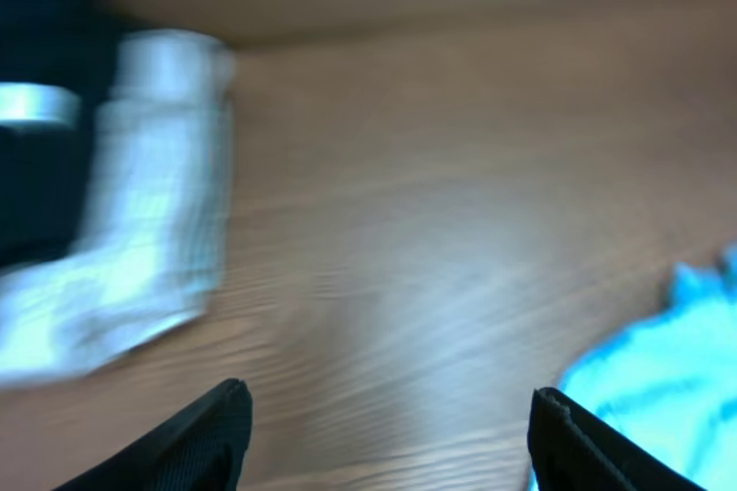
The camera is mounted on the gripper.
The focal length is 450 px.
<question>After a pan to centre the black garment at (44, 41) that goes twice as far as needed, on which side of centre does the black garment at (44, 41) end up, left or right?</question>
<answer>right</answer>
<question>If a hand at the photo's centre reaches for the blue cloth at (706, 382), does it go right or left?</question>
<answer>right</answer>
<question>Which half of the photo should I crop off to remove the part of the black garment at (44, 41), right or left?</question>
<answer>left</answer>
